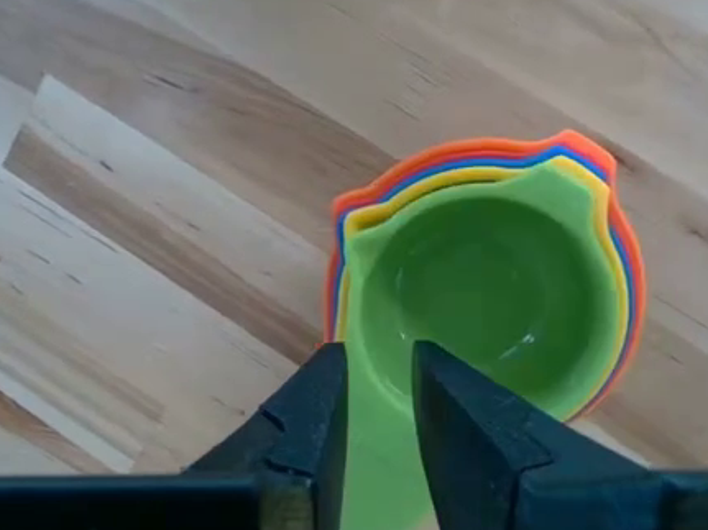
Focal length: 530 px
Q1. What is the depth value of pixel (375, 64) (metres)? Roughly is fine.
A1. Somewhere near 0.20m.

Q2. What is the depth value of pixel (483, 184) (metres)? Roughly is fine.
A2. Somewhere near 0.13m.

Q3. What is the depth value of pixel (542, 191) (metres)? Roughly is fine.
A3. Somewhere near 0.13m.

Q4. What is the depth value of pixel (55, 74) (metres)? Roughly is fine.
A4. Somewhere near 0.21m.

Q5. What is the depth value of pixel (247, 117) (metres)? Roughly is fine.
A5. Somewhere near 0.20m.

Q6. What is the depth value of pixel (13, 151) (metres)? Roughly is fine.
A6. Somewhere near 0.22m.

